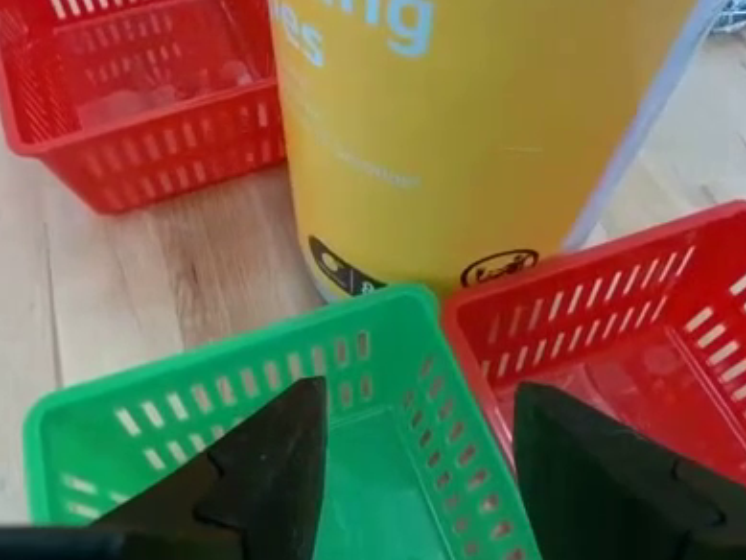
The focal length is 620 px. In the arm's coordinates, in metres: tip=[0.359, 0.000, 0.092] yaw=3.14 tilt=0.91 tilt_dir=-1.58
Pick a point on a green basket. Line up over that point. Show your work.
Green basket: pixel (371, 474)
Going straight down, the gripper lands at: (392, 521)
Gap right in the image ≈ -0.006 m
Gap up in the image ≈ 0.014 m
Image right, in the arm's axes = (cos(yaw), sin(yaw)) = (cos(3.14), sin(3.14)) = (-1.000, 0.002)
Image up, in the arm's axes = (-sin(yaw), cos(yaw)) = (-0.002, -1.000)
Move = gap right × image right + gap up × image up = -0.006 × (-1.000, 0.002) + 0.014 × (-0.002, -1.000) = (0.006, -0.014) m
New position = tip + move = (0.359, 0.000) + (0.006, -0.014) = (0.365, -0.014) m
Distance to move = √(0.006² + (-0.014)²) = 0.015 m
Lined up before moving (within 0.02 m)? 0.015 < 0.02, so yes
